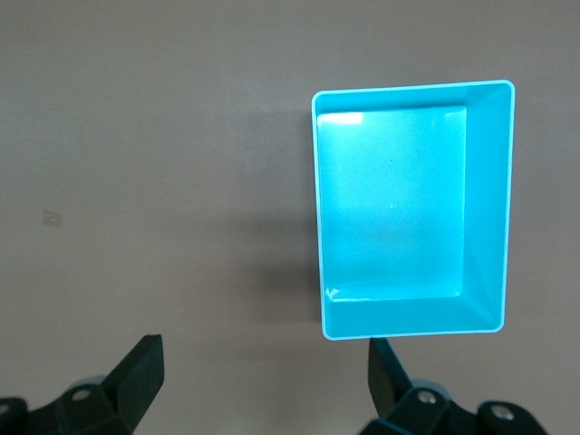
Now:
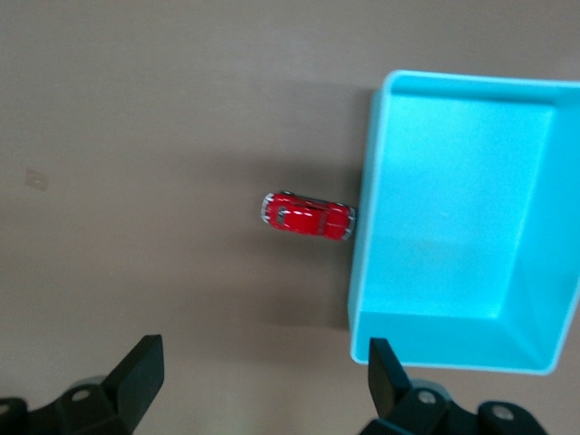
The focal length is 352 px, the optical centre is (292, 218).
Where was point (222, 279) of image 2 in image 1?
[212, 286]
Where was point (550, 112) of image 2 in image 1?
[465, 110]
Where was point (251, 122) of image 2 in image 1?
[220, 150]
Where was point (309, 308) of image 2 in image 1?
[290, 304]
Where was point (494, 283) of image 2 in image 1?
[448, 262]
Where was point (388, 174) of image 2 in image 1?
[338, 178]
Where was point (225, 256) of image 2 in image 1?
[212, 264]
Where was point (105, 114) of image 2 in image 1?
[104, 158]
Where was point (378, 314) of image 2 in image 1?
[351, 302]
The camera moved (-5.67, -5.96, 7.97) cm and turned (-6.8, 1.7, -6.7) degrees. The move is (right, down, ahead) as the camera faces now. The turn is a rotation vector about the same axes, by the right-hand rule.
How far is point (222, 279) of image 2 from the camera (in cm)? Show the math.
Match in image 1: (212, 286)
Lens distortion: small
Corrected for the turn = (212, 286) rotated by (6.8, -1.7, 6.7) degrees = (197, 234)
Parallax in y = 234 - 279 = -45 px
Pixels from centre = 234 - 218 = 16 px
Depth = (focal length * move down - pixels from centre * move ahead) / parallax = (352 * (-5.96) - 16 * 7.97) / (-45) = (-2097.92 - 127.52) / (-45) = -2225.44 / (-45) = 49.5 cm
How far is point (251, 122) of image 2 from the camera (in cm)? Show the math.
Match in image 1: (220, 150)
Lens distortion: small
Corrected for the turn = (220, 150) rotated by (6.8, -1.7, 6.7) degrees = (218, 96)
Parallax in x = 218 - 251 = -33 px
Pixels from centre = 218 - 292 = -74 px
Depth = (focal length * move right - pixels from centre * move ahead) / parallax = (352 * (-5.67) - (-74) * 7.97) / (-33) = (-1995.84 - (-589.78)) / (-33) = -1406.06 / (-33) = 42.6 cm
